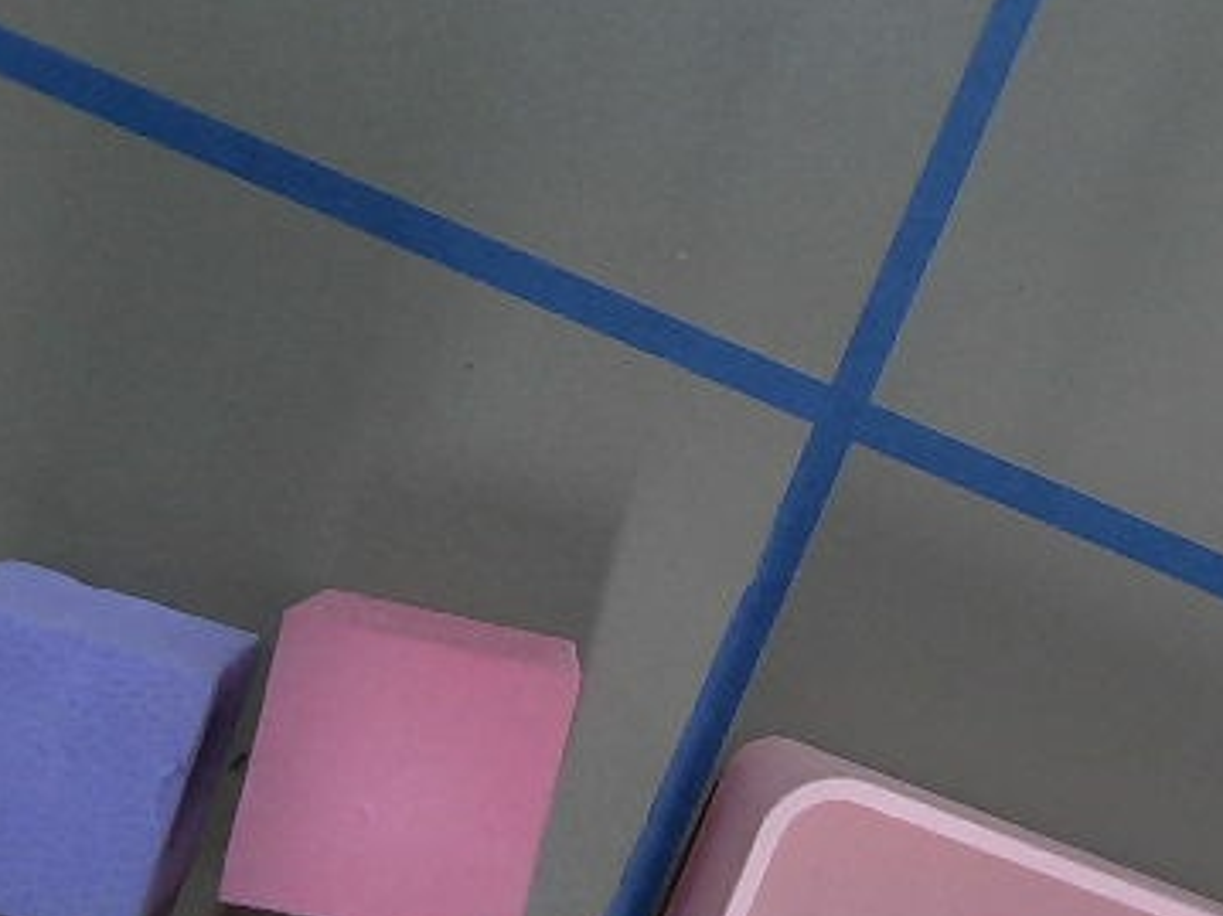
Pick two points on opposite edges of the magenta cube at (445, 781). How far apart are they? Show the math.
Physical size ~ 5.9 cm
Edges: (255, 741), (549, 803)
Size in the image = sqrt((549 - 255)**2 + (803 - 741)**2) = 300 px
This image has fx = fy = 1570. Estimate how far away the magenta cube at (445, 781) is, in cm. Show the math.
Distance = focal length * physical size / size in the image = 1570 * 5.9 / 300 = 30.9 cm
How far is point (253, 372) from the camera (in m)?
0.358
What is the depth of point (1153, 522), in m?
0.382
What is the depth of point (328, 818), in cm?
31.0
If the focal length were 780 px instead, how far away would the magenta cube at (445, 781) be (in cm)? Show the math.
Distance = focal length * physical size / size in the image = 780 * 5.9 / 300 = 15.3 cm
